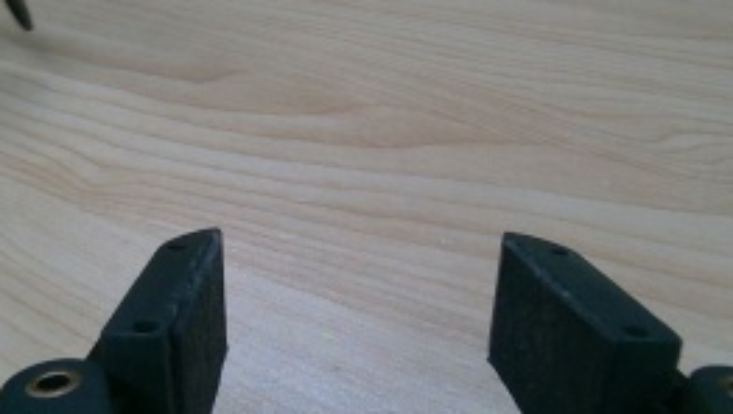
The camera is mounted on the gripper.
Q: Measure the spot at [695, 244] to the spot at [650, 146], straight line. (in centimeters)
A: approx. 4.2 centimeters
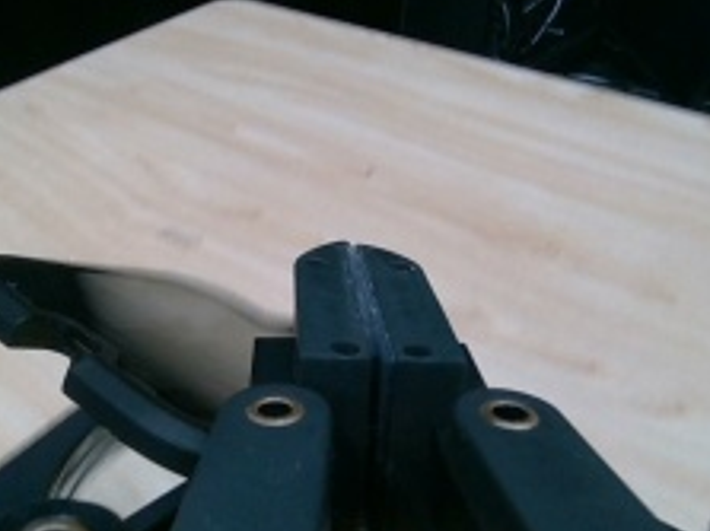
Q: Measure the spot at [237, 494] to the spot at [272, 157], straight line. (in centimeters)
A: approx. 34.9 centimeters
